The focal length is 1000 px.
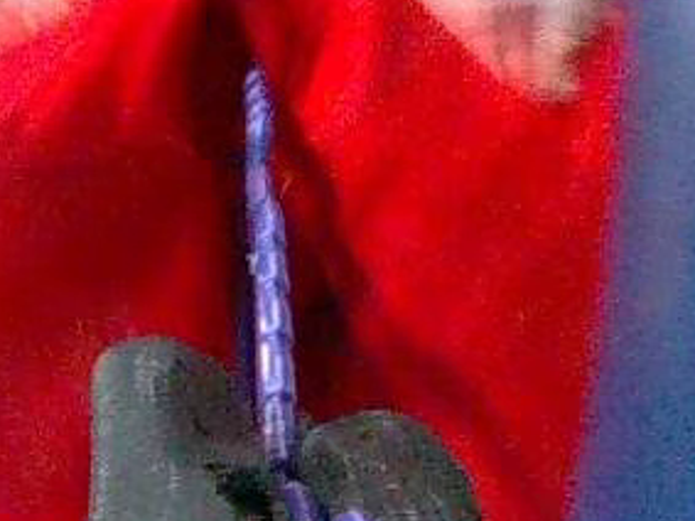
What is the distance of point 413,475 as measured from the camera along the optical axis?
0.076m

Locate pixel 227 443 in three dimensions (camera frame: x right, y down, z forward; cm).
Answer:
(-0.9, 1.4, 7.6)

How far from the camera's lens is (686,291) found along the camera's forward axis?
5.1 centimetres

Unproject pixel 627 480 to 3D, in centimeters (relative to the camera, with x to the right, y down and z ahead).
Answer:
(1.5, 1.2, 5.4)

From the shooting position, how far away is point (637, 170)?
0.176 feet

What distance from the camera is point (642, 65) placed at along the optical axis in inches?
2.07

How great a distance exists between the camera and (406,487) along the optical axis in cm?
7.4

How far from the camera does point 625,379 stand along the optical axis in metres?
0.056

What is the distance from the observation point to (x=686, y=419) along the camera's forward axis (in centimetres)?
5.1

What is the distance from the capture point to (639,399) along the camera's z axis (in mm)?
54

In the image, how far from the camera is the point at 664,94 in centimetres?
5.1
